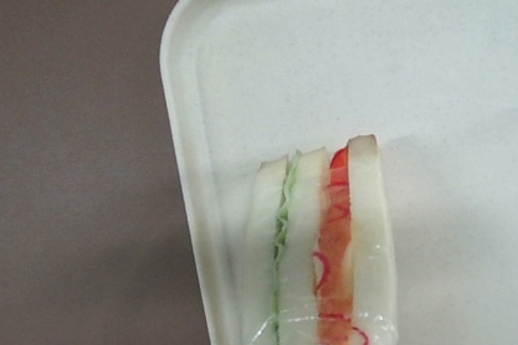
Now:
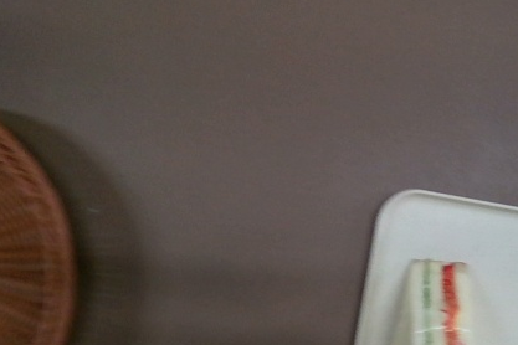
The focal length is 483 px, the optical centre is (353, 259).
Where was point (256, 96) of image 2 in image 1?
out of view
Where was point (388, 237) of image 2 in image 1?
[198, 111]
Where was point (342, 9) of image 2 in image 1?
out of view
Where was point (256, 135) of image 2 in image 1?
out of view
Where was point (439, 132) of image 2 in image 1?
out of view
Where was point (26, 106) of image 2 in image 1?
out of view
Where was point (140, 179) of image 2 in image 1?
out of view
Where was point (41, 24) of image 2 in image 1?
out of view
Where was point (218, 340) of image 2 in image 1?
out of view
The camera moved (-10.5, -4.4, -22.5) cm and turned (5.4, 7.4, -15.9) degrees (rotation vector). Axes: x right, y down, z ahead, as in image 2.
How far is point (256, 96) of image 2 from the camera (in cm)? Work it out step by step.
In image 1: out of view, so can't triangulate
Depth by eye: about 41.9 cm
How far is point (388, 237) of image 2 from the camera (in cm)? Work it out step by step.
In image 1: (198, 111)
Lens distortion: small
Without the rotation = (198, 111) rotated by (-5.4, -7.4, 15.9) degrees = (174, 108)
Parallax in x = 174 - 388 = -214 px
Pixels from centre = 174 - 353 = -179 px
Depth = (focal length * move right - pixels from centre * move ahead) / parallax = (483 * (-10.5) - (-179) * (-22.5)) / (-214) = (-5071.5 - 4027.5) / (-214) = -9099 / (-214) = 42.5 cm
